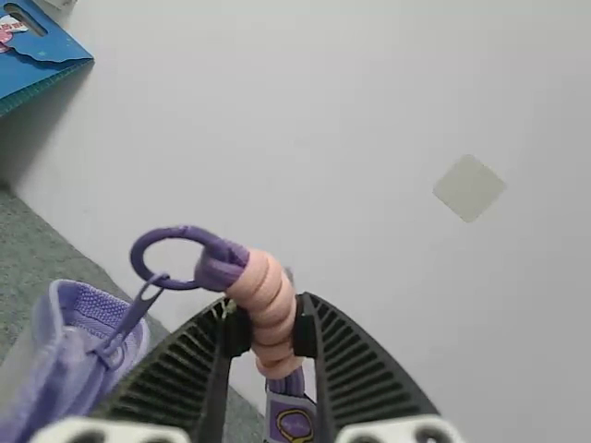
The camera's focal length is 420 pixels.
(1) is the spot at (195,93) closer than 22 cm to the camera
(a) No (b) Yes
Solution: a
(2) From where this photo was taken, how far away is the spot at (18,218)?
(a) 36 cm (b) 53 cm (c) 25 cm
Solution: b
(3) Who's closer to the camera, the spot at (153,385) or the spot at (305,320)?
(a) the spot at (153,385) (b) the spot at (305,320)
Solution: a
